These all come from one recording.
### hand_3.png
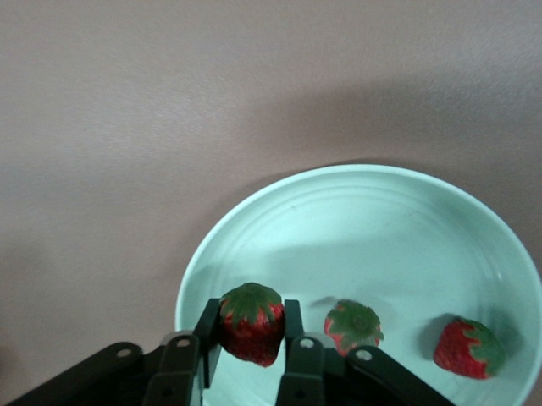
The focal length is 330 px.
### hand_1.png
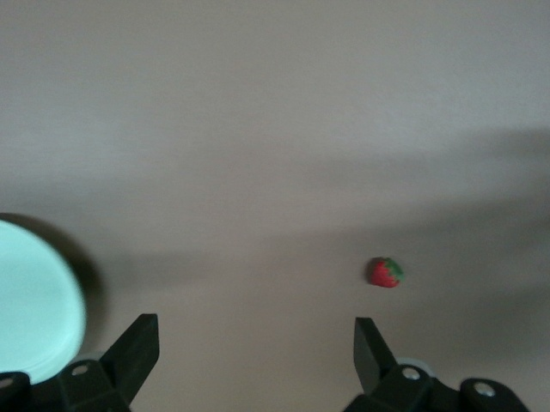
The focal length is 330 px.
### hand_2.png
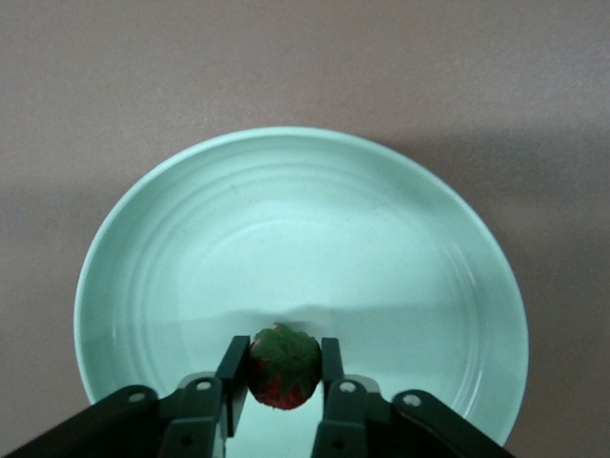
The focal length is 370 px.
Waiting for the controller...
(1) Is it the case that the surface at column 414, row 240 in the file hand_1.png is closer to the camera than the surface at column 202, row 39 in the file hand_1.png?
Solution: no
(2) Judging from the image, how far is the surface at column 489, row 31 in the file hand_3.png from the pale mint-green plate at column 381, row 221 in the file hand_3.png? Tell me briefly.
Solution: About 108 millimetres apart.
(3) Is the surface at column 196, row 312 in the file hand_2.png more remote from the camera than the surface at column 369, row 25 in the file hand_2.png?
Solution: yes
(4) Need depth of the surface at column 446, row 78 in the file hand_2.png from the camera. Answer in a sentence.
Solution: The camera is 156 millimetres from the surface at column 446, row 78 in the file hand_2.png.
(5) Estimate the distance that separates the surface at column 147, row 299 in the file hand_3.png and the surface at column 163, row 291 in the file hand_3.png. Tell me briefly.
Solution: Around 13 millimetres.
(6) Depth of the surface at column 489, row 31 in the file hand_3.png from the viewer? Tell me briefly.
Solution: About 161 millimetres.
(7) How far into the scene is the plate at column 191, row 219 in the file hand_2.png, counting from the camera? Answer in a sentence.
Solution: Its depth is about 171 millimetres.
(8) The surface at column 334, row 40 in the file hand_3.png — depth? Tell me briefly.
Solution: 167 millimetres or so.
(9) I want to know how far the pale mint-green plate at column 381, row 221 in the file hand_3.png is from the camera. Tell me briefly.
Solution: Roughly 183 millimetres from the viewpoint.
